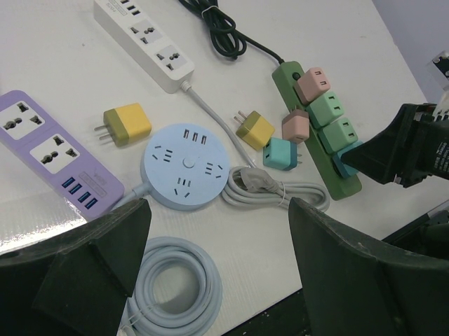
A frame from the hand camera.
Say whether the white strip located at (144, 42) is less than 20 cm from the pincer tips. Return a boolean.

false

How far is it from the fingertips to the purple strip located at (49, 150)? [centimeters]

22.1 cm

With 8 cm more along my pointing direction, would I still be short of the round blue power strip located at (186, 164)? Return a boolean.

true

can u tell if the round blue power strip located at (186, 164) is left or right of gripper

left

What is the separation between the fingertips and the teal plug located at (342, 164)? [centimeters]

32.1 cm

